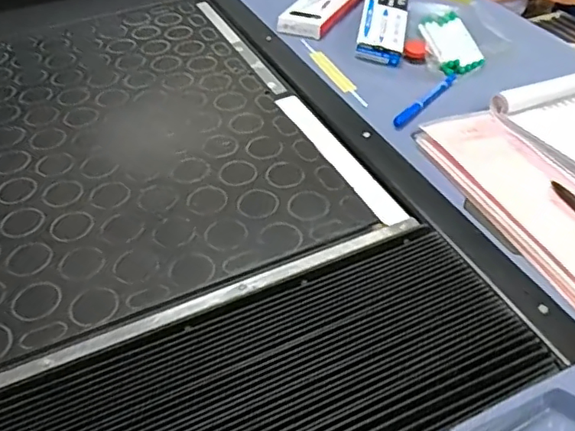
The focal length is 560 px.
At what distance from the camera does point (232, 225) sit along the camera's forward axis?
0.550 metres

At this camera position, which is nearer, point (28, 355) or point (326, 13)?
point (28, 355)

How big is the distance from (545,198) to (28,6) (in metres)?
0.872

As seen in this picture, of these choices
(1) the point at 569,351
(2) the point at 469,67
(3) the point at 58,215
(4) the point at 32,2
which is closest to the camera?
(1) the point at 569,351

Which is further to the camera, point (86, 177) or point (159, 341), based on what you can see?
point (86, 177)

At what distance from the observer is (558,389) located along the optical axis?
1.364 ft

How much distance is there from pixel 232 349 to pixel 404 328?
0.142 metres

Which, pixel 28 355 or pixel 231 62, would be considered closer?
pixel 28 355

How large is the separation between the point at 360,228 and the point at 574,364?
0.702 feet

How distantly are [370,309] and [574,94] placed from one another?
1.321ft

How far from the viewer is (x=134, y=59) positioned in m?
0.800

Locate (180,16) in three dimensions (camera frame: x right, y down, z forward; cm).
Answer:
(-17.4, -32.5, 91.4)

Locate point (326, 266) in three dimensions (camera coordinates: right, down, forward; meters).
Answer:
(0.035, 0.046, 0.507)

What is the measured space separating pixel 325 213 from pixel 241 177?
108 mm

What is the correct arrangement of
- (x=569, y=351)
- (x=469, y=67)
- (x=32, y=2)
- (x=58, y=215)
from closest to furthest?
(x=569, y=351)
(x=58, y=215)
(x=469, y=67)
(x=32, y=2)

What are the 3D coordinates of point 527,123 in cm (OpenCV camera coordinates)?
(27.2, -10.4, 63.5)

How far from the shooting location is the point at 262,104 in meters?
0.711

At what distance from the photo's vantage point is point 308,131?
66.5cm

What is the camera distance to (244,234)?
1.778ft

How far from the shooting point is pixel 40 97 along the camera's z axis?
729mm

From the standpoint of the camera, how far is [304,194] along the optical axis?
58.4cm

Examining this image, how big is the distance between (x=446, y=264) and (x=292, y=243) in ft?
0.464

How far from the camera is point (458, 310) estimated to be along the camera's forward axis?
468 mm
